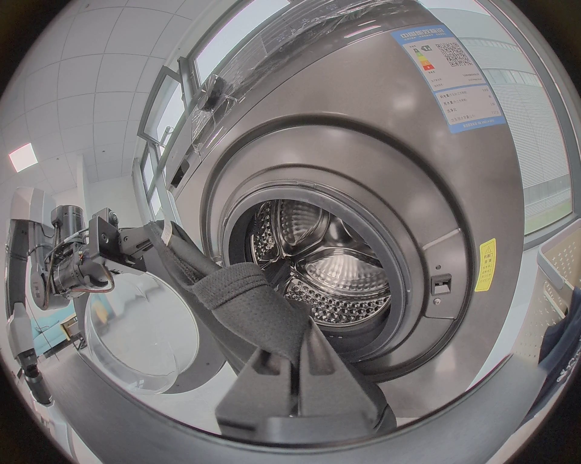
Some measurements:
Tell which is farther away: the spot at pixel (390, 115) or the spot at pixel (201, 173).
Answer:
spot at pixel (201, 173)
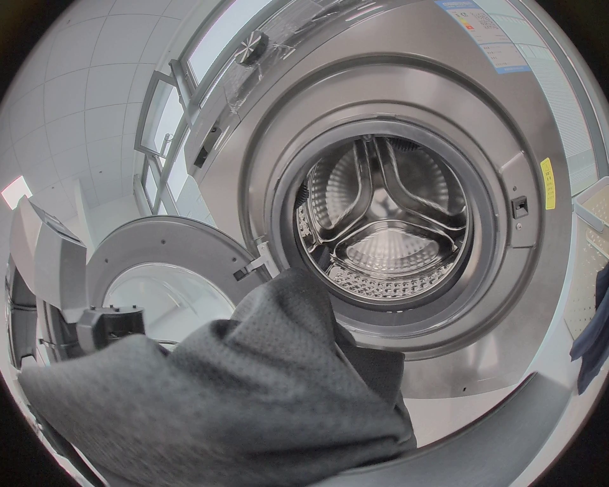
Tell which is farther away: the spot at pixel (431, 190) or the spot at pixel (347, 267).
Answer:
spot at pixel (347, 267)
